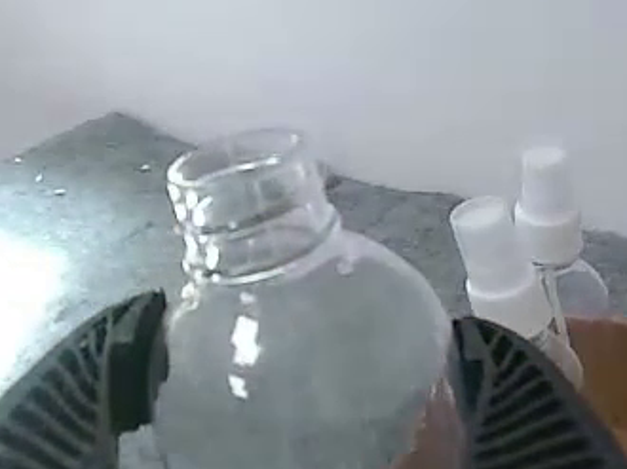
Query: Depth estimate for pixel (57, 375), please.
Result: The depth is 108 millimetres.
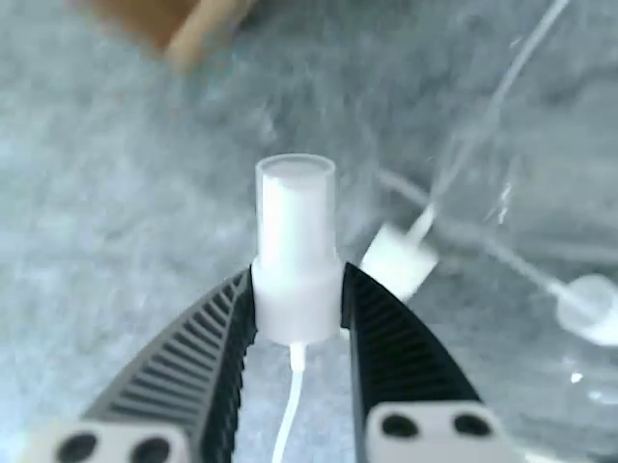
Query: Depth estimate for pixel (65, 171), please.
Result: The depth is 148 millimetres.
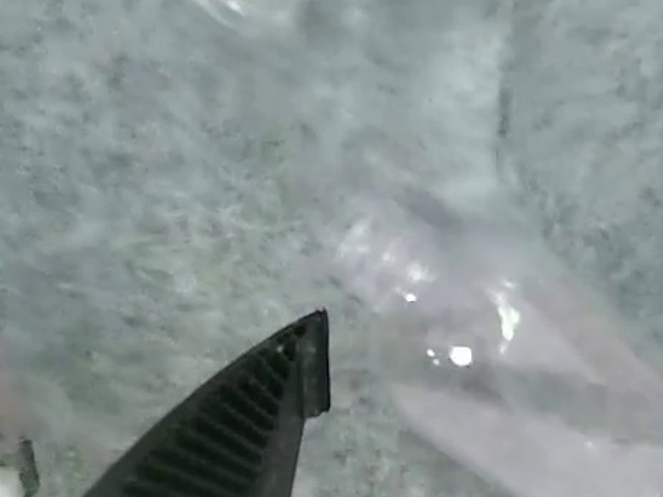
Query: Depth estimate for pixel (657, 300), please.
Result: The depth is 136 millimetres.
